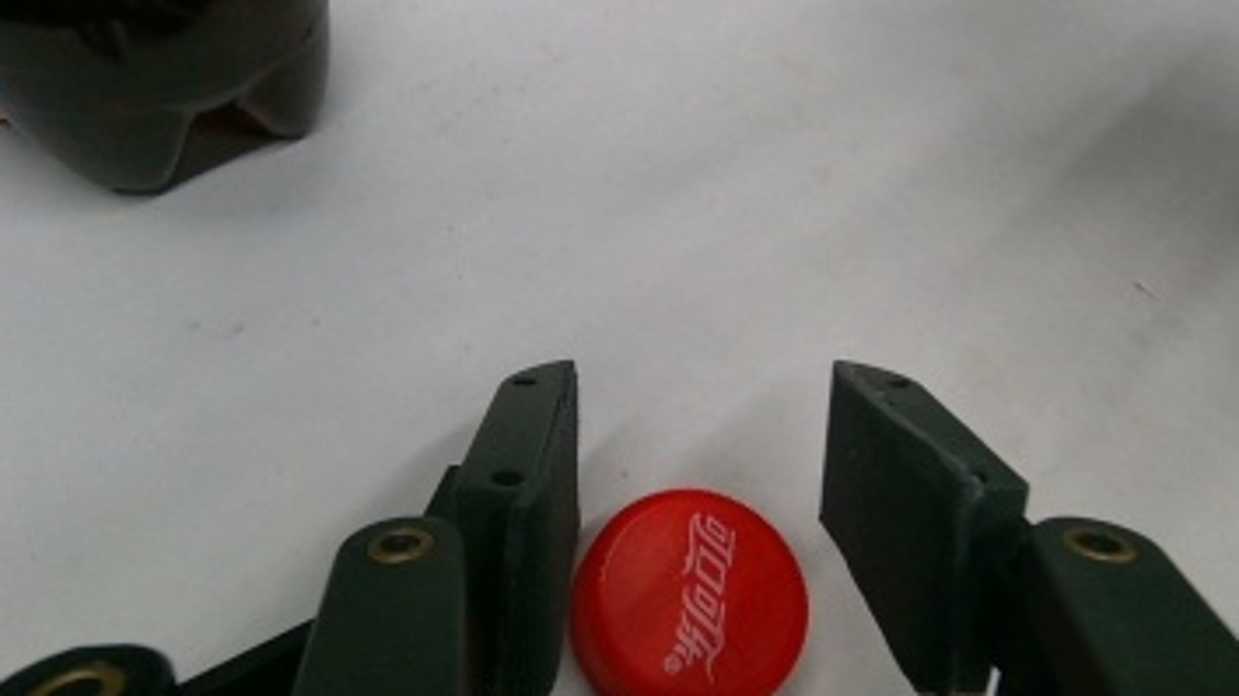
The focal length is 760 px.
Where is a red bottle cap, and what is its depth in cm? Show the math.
Location: (691, 606)
Edges: (575, 612), (806, 612)
Size in the image = 806 − 575 = 231 px
Physical size ≈ 2.9 cm
Depth = focal length × physical size / size in the image = 760 × 2.9 / 231 = 9.5 cm
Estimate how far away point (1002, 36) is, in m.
0.19
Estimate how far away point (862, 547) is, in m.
0.09
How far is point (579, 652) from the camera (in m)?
0.10
